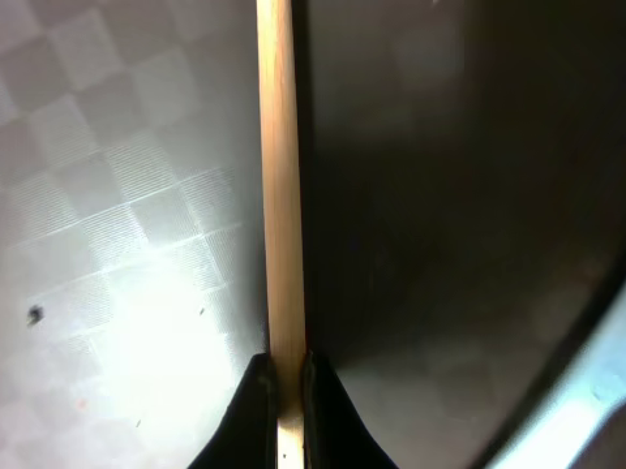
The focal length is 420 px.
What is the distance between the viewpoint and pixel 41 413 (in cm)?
10.7

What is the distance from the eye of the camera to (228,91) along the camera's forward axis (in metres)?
0.084

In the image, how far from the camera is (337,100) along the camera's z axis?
8.4 centimetres

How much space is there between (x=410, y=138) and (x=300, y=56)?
2.7 centimetres

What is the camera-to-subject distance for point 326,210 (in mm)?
91

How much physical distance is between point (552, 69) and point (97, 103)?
91 millimetres

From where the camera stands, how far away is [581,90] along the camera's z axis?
8.3cm

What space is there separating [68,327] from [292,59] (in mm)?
82

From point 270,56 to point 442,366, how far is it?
78mm

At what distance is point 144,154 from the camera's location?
0.288ft

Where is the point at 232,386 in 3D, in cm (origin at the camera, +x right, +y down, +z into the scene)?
(-2.0, 3.7, 10.3)

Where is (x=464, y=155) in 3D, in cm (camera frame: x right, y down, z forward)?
(3.1, -1.6, 8.7)

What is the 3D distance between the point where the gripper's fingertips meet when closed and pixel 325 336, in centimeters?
1.4

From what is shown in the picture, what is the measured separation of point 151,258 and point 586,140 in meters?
0.094

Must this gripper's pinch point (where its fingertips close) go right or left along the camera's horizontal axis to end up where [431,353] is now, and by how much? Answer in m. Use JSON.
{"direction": "right", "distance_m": 0.032}

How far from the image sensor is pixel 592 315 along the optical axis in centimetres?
9.6

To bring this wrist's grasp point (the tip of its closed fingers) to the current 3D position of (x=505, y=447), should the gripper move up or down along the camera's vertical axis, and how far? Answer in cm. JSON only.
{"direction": "down", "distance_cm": 1.8}

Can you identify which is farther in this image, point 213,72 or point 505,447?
point 505,447

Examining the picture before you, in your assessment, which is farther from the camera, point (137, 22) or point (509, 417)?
point (509, 417)

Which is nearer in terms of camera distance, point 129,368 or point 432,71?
point 432,71

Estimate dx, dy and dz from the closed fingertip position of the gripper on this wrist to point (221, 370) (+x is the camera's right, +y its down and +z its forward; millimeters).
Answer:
(-18, -1, 7)

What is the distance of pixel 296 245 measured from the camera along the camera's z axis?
0.297ft

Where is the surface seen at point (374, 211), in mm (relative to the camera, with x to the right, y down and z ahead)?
(13, -5, 91)

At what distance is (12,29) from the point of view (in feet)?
0.266
